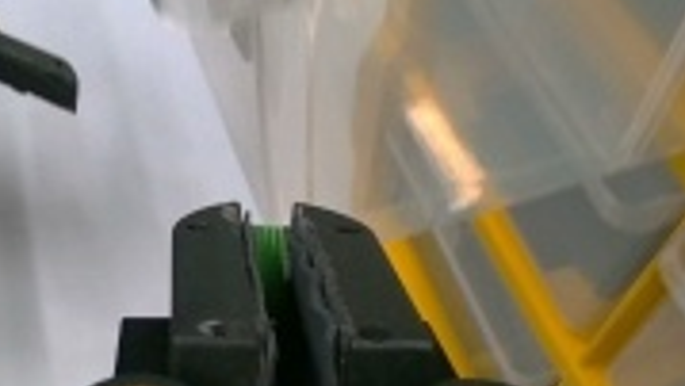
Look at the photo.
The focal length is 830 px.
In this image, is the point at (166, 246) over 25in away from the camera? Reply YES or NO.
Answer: NO
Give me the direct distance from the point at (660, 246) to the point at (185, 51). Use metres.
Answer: roughly 0.32m
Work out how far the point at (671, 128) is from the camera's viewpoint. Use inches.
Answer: roughly 6in
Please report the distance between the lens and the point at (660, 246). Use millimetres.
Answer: roughly 206mm
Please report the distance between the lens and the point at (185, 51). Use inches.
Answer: roughly 19in
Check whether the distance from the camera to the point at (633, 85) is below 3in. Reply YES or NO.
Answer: NO
